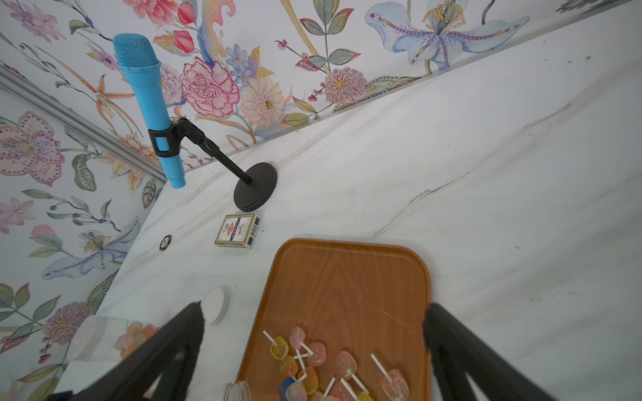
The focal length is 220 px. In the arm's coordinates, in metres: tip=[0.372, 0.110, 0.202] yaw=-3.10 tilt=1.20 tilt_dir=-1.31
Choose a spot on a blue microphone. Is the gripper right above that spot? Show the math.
Blue microphone: at (137, 60)
Going straight down, the gripper lands at: (408, 358)
Offset right in the image ≈ -0.208 m
Offset up in the image ≈ 0.283 m
Image right, in the arm's axes = (cos(yaw), sin(yaw)) = (cos(-3.10), sin(-3.10)) = (-0.999, -0.042)
Image up, in the arm's axes = (-sin(yaw), cos(yaw)) = (0.042, -0.999)
Move = offset right × image right + offset up × image up = -0.208 × (-0.999, -0.042) + 0.283 × (0.042, -0.999) = (0.220, -0.274) m
Target = tip + move = (0.372, 0.110) + (0.220, -0.274) = (0.592, -0.164) m
Distance to move = √(0.220² + (-0.274)²) = 0.351 m
Lined up (within 0.02 m)? 0.351 ≥ 0.02, so no
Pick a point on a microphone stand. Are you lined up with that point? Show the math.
Microphone stand: at (257, 180)
Going straight down, the gripper lands at: (408, 358)
Offset right in the image ≈ -0.237 m
Offset up in the image ≈ 0.304 m
Image right, in the arm's axes = (cos(yaw), sin(yaw)) = (cos(-3.10), sin(-3.10)) = (-0.999, -0.042)
Image up, in the arm's axes = (-sin(yaw), cos(yaw)) = (0.042, -0.999)
Move = offset right × image right + offset up × image up = -0.237 × (-0.999, -0.042) + 0.304 × (0.042, -0.999) = (0.250, -0.294) m
Target = tip + move = (0.372, 0.110) + (0.250, -0.294) = (0.622, -0.184) m
Distance to move = √(0.250² + (-0.294)²) = 0.386 m
Lined up (within 0.02 m)? 0.386 ≥ 0.02, so no
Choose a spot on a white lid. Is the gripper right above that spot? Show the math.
White lid: at (88, 336)
Going straight down, the gripper lands at: (408, 358)
Offset right in the image ≈ -0.412 m
Offset up in the image ≈ 0.029 m
Image right, in the arm's axes = (cos(yaw), sin(yaw)) = (cos(-3.10), sin(-3.10)) = (-0.999, -0.042)
Image up, in the arm's axes = (-sin(yaw), cos(yaw)) = (0.042, -0.999)
Move = offset right × image right + offset up × image up = -0.412 × (-0.999, -0.042) + 0.029 × (0.042, -0.999) = (0.413, -0.012) m
Target = tip + move = (0.372, 0.110) + (0.413, -0.012) = (0.785, 0.098) m
Distance to move = √(0.413² + (-0.012)²) = 0.413 m
Lined up (within 0.02 m)? 0.413 ≥ 0.02, so no
